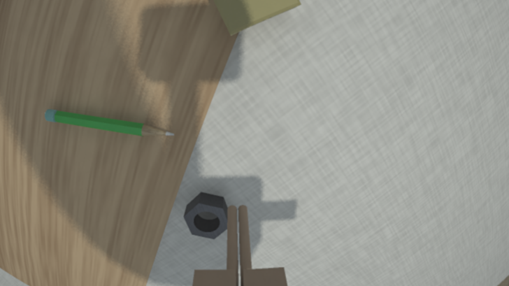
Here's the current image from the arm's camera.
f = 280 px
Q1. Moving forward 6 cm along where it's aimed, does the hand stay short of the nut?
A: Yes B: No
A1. B

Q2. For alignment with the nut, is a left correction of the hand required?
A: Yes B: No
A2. A

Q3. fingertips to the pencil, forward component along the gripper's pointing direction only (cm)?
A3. 2.7 cm.

